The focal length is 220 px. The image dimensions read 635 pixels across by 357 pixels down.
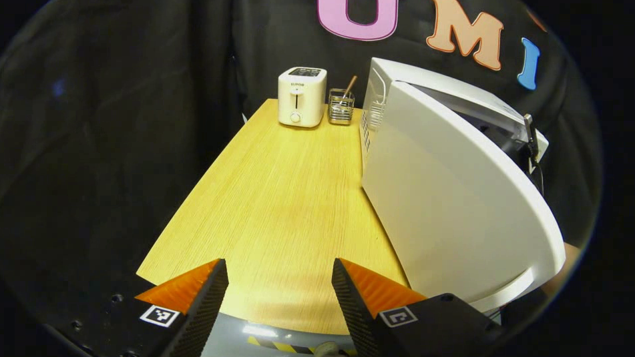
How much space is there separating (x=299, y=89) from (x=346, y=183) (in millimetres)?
294

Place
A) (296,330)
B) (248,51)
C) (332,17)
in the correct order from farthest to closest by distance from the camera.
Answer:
(248,51)
(332,17)
(296,330)

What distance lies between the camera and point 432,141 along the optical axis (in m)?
0.22

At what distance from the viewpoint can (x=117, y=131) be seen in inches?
10.34

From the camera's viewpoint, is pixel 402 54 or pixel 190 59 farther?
pixel 402 54

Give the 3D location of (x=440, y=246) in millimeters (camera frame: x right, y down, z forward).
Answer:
(148, 89, 210)

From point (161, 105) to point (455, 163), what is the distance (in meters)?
0.54

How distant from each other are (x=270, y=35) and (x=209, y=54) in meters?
0.23

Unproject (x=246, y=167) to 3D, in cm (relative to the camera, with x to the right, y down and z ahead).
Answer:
(-15.0, -2.5, 43.0)

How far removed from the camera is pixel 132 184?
32.4 centimetres

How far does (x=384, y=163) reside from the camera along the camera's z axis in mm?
332

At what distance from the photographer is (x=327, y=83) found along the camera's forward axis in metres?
0.71

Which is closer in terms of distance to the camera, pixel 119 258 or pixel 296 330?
pixel 296 330

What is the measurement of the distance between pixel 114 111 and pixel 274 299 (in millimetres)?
460

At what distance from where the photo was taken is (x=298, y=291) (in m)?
0.26

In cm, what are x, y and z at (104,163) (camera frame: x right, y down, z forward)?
(-39.1, -2.8, 24.6)

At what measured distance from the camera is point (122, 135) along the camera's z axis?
0.28 metres

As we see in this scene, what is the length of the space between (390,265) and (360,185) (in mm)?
196

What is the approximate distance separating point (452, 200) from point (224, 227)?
32.3 cm

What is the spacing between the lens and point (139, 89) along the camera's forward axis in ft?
0.92

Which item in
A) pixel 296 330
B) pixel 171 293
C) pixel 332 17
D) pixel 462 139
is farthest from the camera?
pixel 332 17

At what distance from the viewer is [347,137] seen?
23.13 inches

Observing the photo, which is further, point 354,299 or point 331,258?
point 331,258
